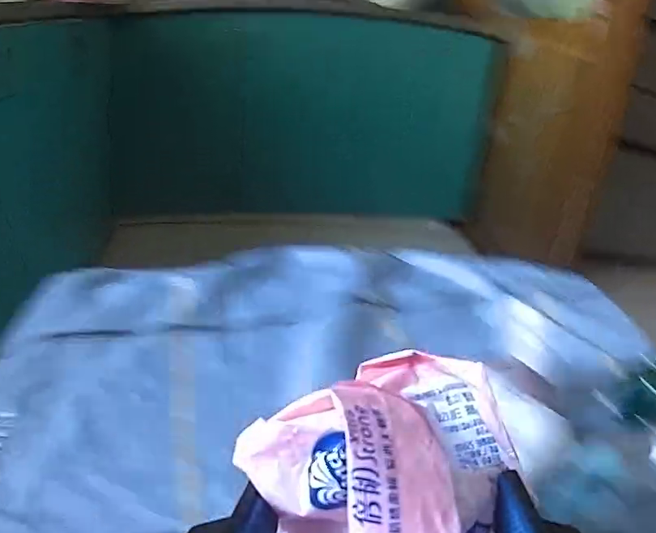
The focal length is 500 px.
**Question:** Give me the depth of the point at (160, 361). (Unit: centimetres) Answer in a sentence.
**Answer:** The point at (160, 361) sits about 31.0 cm away.

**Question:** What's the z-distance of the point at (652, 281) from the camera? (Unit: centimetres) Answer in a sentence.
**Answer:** It's roughly 172.1 cm from the lens.

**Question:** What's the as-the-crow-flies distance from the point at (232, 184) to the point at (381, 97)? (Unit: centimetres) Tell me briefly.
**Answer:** Roughly 57.4 cm.

